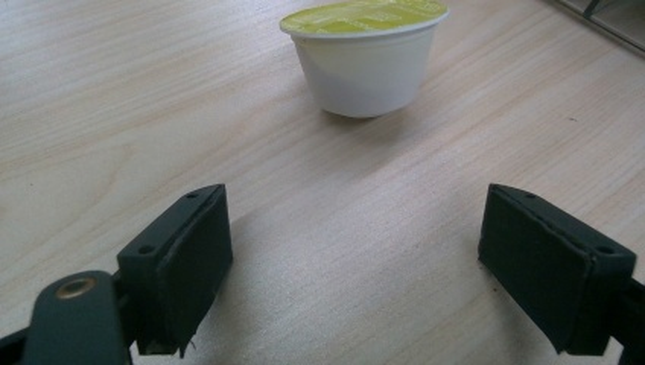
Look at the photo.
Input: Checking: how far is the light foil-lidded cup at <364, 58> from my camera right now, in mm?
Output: 99
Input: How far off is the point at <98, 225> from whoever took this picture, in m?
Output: 0.109
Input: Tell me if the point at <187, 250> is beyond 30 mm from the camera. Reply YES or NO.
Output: YES
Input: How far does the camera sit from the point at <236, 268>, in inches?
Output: 4.0
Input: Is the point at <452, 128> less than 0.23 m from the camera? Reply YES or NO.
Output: YES
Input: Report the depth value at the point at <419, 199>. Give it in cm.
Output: 11.4
